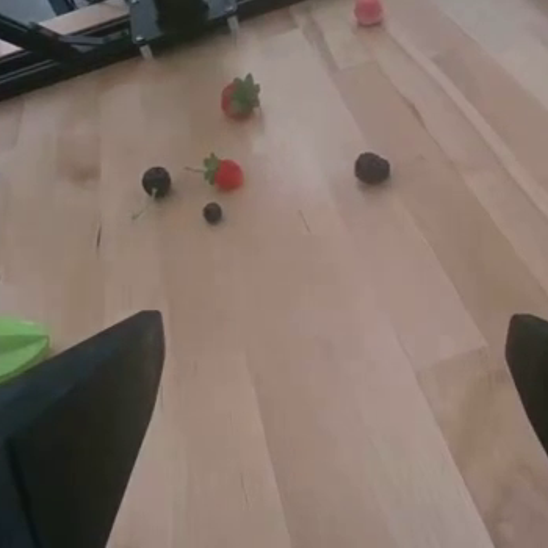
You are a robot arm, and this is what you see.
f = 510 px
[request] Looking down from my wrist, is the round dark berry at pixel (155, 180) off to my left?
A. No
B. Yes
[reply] B. Yes
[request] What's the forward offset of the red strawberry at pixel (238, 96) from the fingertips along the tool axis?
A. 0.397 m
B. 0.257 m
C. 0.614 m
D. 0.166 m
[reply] A. 0.397 m
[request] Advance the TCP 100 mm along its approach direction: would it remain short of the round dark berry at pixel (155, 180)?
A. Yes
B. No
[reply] A. Yes
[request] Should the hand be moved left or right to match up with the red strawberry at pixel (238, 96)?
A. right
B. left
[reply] B. left
